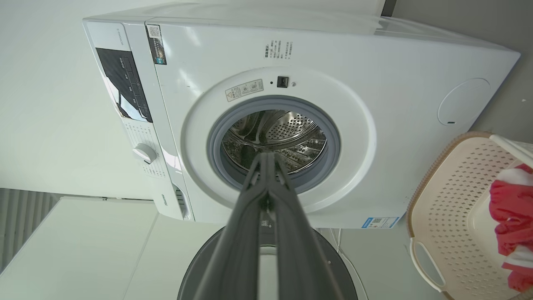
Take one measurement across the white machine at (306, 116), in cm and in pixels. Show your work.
Physical span ≈ 82.4 cm
Opposite edges: (115, 108), (471, 124)
Span in pixels = sqrt((471 - 115)^2 + (124 - 108)^2) = 356 px
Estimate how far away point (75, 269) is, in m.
1.025
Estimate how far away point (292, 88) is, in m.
0.427
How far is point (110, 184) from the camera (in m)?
1.411
